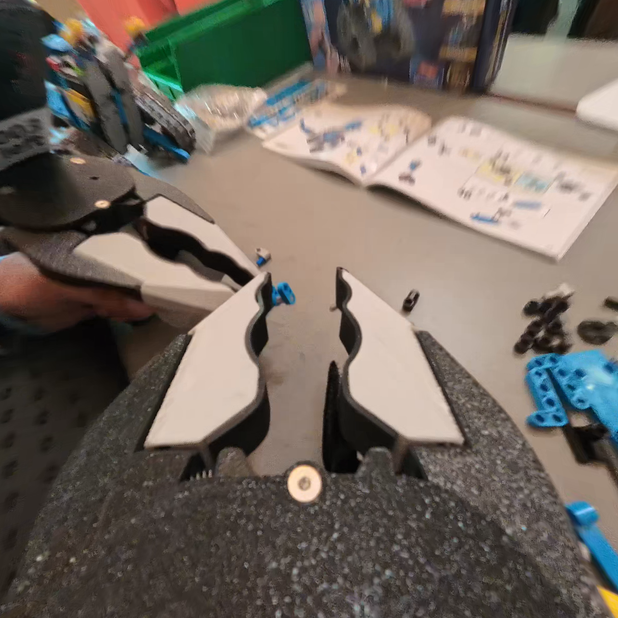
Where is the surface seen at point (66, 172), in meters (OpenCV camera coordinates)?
(-0.145, -0.082, 0.167)

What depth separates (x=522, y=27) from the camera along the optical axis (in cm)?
157.1

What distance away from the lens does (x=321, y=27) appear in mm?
453

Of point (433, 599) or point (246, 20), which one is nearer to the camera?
point (433, 599)

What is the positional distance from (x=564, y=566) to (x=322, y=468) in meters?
0.136

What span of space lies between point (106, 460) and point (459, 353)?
19.1 cm

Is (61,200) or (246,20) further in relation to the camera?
(246,20)

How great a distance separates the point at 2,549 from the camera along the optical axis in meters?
0.157

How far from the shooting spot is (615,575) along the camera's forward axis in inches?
4.67

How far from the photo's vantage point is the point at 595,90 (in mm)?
314

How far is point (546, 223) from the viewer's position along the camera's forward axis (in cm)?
22.8

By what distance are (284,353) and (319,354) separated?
2.6 cm

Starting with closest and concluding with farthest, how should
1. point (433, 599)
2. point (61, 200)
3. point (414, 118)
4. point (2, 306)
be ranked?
point (433, 599), point (61, 200), point (2, 306), point (414, 118)

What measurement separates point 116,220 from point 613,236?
35.1 cm

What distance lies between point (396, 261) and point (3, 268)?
0.924ft

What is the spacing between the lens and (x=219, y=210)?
33.2 centimetres

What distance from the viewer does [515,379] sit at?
173mm

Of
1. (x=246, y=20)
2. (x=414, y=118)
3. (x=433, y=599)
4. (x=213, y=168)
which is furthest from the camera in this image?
(x=246, y=20)

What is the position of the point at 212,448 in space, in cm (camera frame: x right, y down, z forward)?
(-2.1, 3.1, 6.4)

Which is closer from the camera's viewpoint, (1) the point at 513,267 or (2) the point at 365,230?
(1) the point at 513,267

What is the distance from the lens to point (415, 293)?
21.1cm

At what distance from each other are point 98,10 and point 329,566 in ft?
3.510

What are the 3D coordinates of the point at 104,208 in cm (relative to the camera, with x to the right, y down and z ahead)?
(-11.8, -5.8, 16.2)
